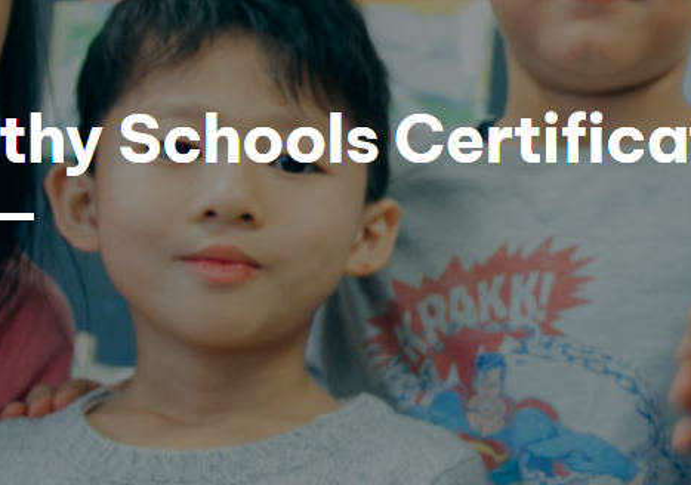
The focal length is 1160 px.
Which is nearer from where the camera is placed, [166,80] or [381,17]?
[166,80]

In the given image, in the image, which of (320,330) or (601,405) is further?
(320,330)

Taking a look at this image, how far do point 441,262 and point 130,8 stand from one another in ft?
1.08

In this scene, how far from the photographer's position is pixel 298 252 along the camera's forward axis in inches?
32.4

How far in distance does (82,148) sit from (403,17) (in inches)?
22.4

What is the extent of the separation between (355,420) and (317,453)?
0.14 ft

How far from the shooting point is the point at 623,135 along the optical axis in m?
1.00

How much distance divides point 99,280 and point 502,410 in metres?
0.70

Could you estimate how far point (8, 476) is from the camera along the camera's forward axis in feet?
2.81

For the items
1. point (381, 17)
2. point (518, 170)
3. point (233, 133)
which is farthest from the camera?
point (381, 17)

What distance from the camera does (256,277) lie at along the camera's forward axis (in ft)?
2.69

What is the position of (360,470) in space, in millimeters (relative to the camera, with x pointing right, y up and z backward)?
(11, -153, -803)

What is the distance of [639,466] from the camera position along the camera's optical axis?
0.87m

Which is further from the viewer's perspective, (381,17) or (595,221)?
(381,17)

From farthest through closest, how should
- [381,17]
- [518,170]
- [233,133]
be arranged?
[381,17] → [518,170] → [233,133]

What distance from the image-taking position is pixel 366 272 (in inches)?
35.5

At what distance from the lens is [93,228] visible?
92 cm

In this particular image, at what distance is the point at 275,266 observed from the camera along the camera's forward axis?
0.82 metres

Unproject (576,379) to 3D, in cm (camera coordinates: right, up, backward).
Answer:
(18, -10, -89)

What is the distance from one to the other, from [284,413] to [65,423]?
162 millimetres

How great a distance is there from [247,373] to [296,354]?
0.04 metres

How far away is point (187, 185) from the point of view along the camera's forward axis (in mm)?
823

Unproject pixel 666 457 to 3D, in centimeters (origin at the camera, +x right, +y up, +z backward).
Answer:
(24, -16, -87)
